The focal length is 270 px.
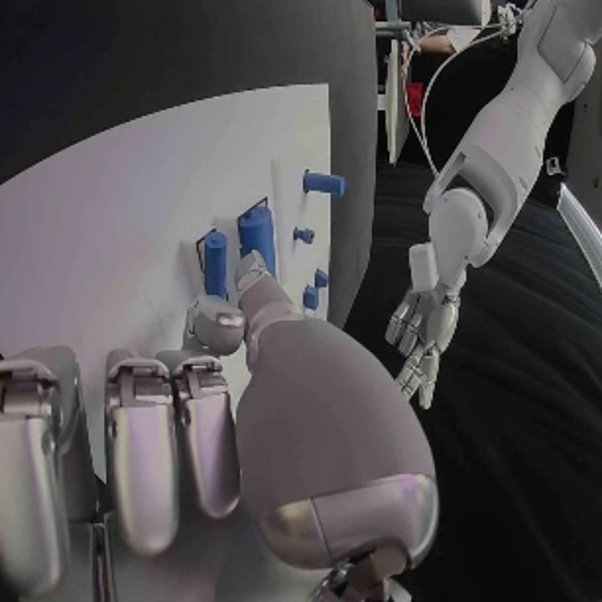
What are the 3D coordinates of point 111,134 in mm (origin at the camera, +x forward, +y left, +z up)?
(99, 89, 70)

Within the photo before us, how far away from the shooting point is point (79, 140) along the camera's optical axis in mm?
85

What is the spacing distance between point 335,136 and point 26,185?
0.384 metres

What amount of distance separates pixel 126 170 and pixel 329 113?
11.98 inches

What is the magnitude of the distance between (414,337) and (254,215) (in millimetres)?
307

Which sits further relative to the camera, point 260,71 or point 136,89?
point 260,71

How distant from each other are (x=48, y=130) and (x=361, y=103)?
531mm

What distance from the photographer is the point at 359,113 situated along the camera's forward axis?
18.71 inches

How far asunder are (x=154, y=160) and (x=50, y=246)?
6.9 cm

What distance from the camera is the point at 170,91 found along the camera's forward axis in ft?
0.410

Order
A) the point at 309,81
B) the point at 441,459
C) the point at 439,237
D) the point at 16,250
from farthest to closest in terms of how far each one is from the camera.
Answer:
1. the point at 441,459
2. the point at 439,237
3. the point at 309,81
4. the point at 16,250

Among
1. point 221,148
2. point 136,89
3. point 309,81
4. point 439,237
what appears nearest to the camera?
point 136,89

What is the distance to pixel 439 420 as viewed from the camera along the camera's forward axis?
812mm

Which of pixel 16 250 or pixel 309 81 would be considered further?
pixel 309 81

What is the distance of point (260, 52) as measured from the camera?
19.0 centimetres

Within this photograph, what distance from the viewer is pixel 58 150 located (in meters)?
0.077

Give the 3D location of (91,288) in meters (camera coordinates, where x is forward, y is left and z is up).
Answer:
(0.102, 0.102, 0.007)

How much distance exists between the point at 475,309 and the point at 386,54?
1222 millimetres

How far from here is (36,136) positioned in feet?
0.217

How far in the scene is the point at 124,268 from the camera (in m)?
0.119

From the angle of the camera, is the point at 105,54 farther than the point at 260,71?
No

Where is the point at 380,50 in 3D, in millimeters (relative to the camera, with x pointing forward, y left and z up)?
(1337, -541, 1195)

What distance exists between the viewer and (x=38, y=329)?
7.8 cm
